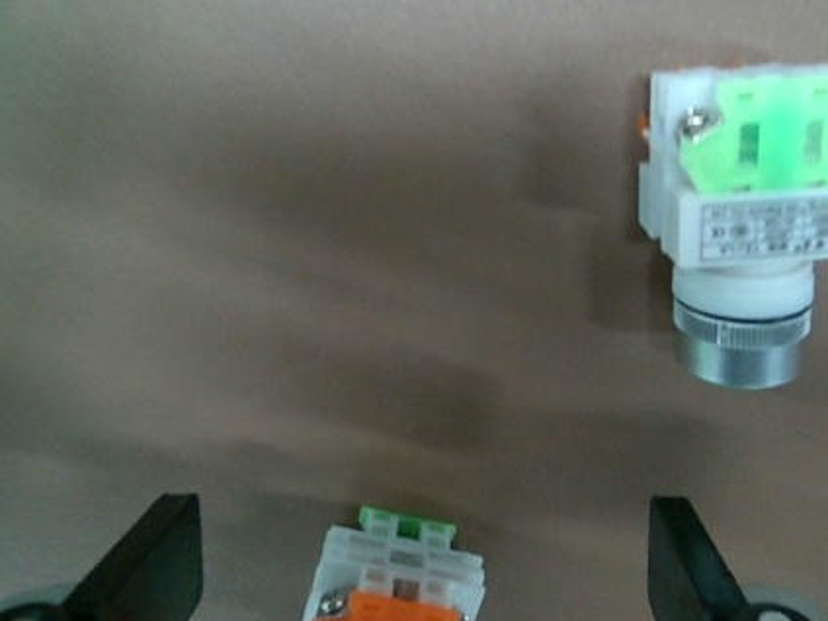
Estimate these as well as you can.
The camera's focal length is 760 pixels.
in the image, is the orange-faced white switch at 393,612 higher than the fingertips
no

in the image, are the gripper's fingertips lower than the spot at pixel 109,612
no

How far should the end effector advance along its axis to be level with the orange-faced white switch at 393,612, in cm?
0.7 centimeters

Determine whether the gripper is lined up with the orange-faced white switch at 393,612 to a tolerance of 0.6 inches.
no

